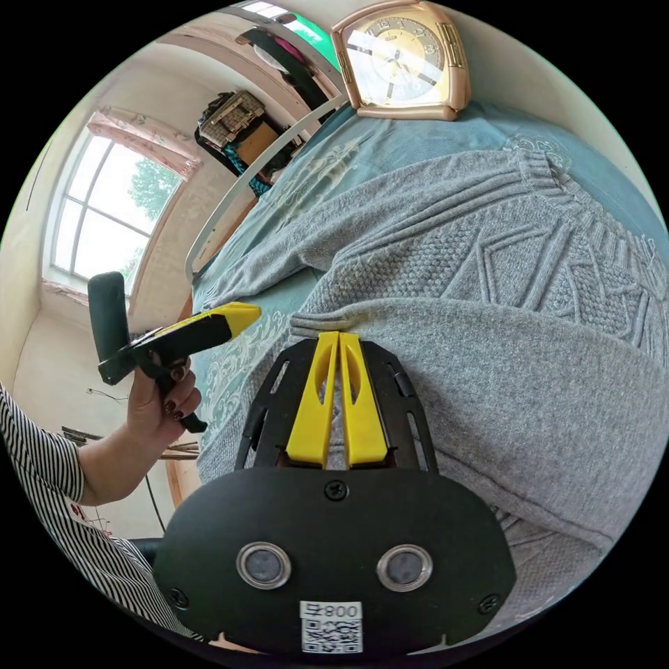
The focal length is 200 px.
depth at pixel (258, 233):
47.3 cm
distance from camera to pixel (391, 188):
24.8 cm
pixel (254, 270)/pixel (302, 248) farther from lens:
pixel (254, 270)
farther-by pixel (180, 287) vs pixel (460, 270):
264.0 cm
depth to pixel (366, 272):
21.3 cm
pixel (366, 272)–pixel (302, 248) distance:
12.3 cm
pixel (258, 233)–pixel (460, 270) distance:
51.5 cm
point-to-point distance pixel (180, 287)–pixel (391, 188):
394.3 cm
